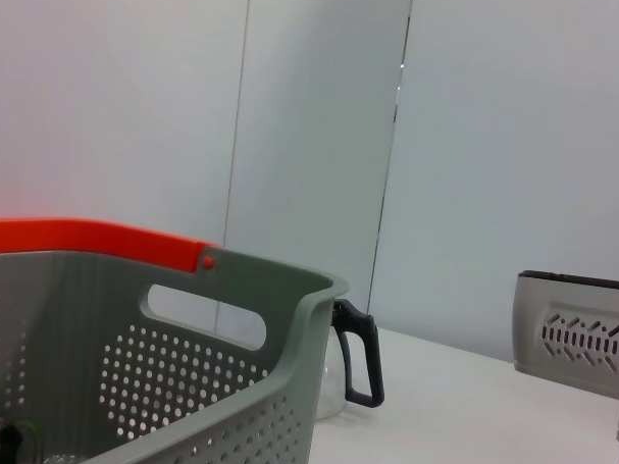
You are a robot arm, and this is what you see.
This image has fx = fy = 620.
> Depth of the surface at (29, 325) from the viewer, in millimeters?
448 mm
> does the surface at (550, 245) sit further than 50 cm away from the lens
Yes
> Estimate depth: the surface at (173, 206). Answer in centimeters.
59.8 cm
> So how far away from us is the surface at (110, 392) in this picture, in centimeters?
46.6 cm
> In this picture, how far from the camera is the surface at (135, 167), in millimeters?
547 mm
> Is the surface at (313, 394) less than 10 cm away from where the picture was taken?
No
